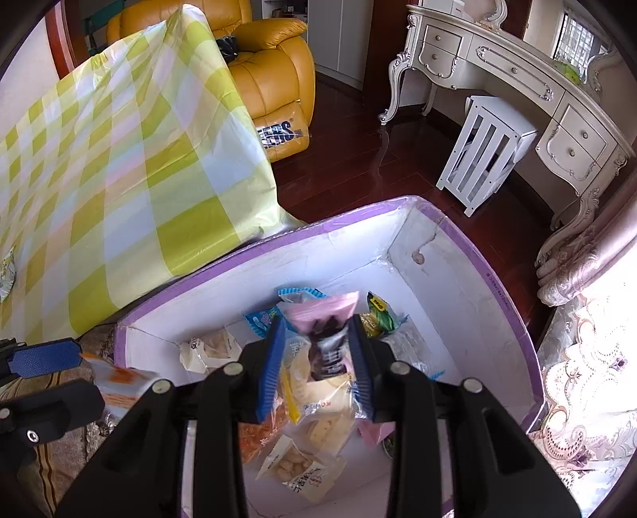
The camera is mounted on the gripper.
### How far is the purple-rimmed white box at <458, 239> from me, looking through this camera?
19.5 cm

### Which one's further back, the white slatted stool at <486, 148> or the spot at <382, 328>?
The white slatted stool at <486, 148>

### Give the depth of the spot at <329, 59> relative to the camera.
153.0 cm

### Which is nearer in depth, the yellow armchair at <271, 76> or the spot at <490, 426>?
The spot at <490, 426>

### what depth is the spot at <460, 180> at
89.2 cm

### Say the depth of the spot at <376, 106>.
131.7 cm

